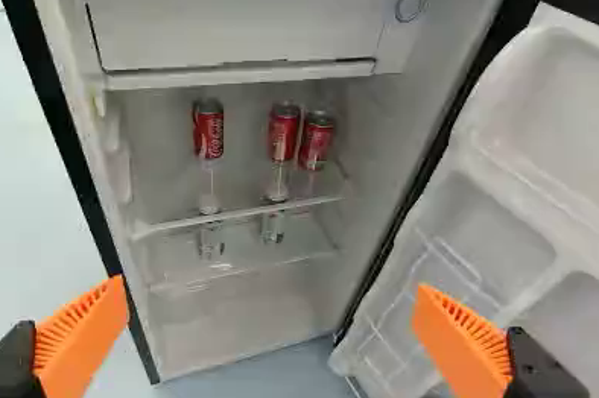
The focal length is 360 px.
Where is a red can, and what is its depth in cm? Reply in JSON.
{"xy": [207, 110], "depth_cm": 63.9}
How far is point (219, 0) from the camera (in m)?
0.36
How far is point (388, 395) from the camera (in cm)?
65.4
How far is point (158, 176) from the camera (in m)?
0.77
